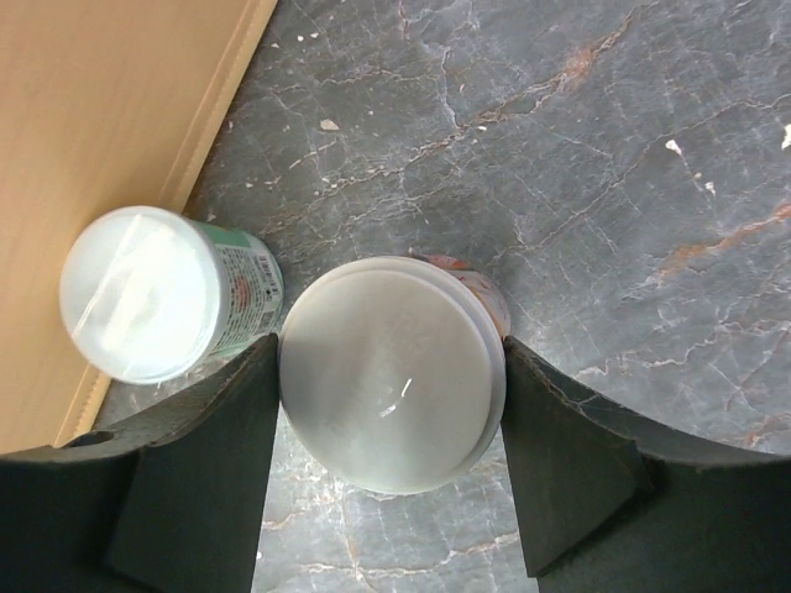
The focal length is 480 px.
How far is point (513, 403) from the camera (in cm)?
12.6
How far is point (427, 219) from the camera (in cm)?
23.4
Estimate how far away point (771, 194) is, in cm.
21.2
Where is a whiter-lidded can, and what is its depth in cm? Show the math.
Pixel: (166, 293)
Edge pixels: (146, 383), (191, 221)
Size in the image = sqrt((191 - 146)^2 + (383 - 221)^2) = 168 px
Physical size: about 6.4 cm
Distance = focal length * physical size / size in the image = 480 * 6.4 / 168 = 18.3 cm
